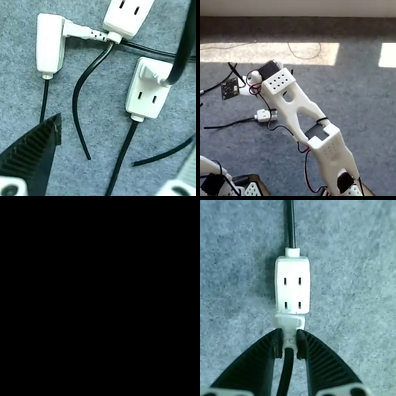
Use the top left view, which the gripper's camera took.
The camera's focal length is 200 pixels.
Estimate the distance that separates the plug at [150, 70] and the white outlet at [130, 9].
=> Approx. 0.047 metres
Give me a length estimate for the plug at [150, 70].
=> Approx. 0.054 metres
